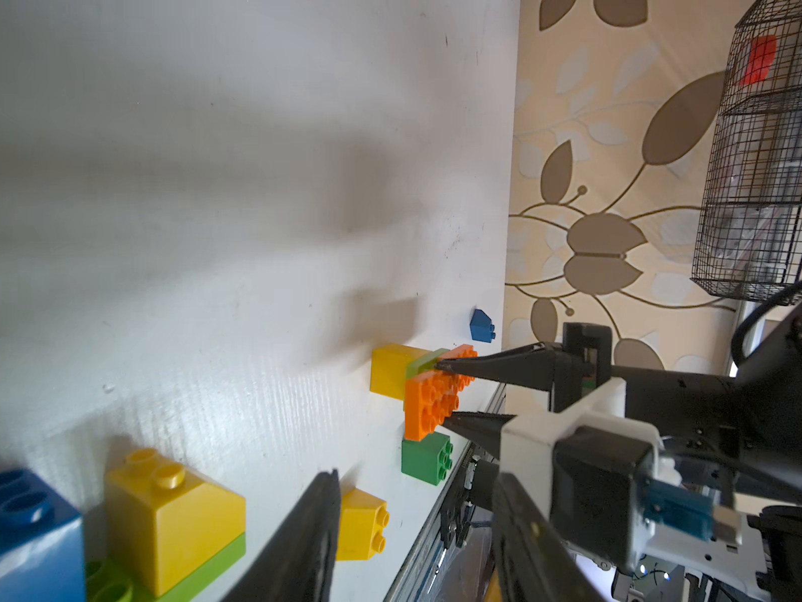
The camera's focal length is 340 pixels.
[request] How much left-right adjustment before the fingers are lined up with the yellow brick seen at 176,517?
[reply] Around 0.076 m left.
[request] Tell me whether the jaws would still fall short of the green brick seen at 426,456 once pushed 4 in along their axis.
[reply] Yes.
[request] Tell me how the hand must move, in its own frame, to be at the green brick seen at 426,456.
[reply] Shift 0.009 m right, 0.174 m down and 0.155 m forward.
